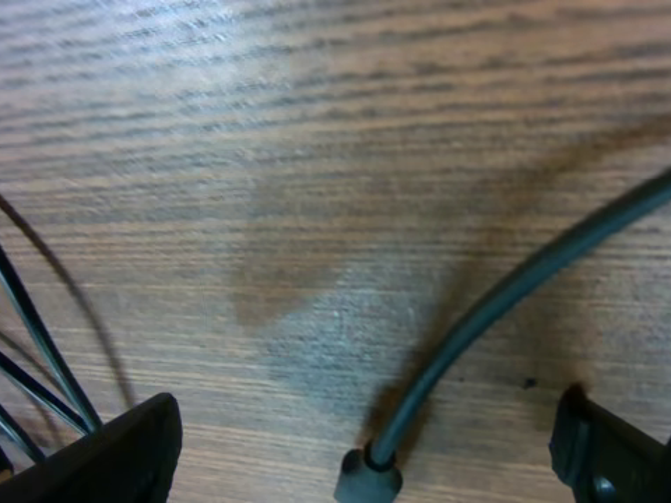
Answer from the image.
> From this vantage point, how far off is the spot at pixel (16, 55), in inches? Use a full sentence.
The spot at pixel (16, 55) has a depth from the camera of 3.6 in.
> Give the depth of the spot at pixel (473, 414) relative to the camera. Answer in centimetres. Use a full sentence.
The distance between the lens and the spot at pixel (473, 414) is 10.1 cm.
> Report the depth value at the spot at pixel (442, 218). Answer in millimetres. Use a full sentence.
The spot at pixel (442, 218) has a depth from the camera of 80 mm.
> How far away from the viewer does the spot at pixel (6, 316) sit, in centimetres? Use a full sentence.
Relative to the camera, the spot at pixel (6, 316) sits at a depth of 13.7 cm.
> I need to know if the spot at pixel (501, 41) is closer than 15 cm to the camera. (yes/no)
yes
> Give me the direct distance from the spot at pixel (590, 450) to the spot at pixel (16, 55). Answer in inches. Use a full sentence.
The distance of the spot at pixel (590, 450) from the spot at pixel (16, 55) is about 5.1 in.
